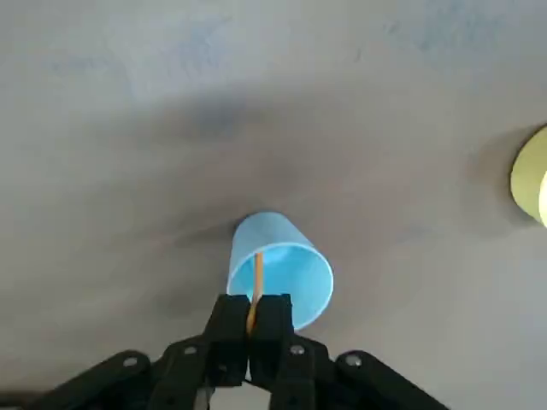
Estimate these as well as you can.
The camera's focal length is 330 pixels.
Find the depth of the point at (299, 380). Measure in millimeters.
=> Roughly 86 millimeters.
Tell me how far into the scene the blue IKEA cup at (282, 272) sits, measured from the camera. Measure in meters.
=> Roughly 0.300 meters.
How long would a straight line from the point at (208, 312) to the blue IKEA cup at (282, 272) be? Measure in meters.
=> Roughly 0.088 meters.
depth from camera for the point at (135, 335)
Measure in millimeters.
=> Roughly 319 millimeters.
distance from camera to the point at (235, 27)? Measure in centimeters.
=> Roughly 24.1 centimeters.
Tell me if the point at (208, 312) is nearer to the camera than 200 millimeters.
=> No.
